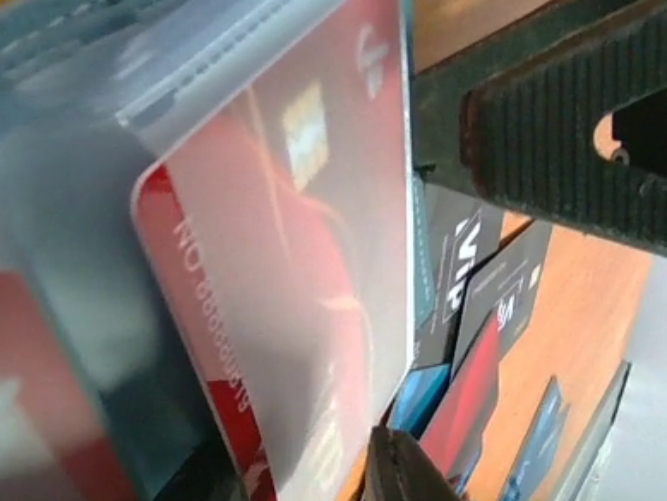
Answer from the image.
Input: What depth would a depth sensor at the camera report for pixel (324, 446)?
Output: About 0.111 meters from the camera.
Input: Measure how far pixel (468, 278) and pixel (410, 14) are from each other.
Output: It comes to 0.090 meters.
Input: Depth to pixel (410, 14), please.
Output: That's 0.120 meters.
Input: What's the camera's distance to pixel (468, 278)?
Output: Pixel (468, 278) sits about 0.191 meters away.
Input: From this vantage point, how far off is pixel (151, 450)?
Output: Maybe 0.079 meters.
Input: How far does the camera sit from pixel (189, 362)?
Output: 0.078 meters.
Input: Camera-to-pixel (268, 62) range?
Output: Maybe 0.069 meters.
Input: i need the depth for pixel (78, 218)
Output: 0.060 meters or so.
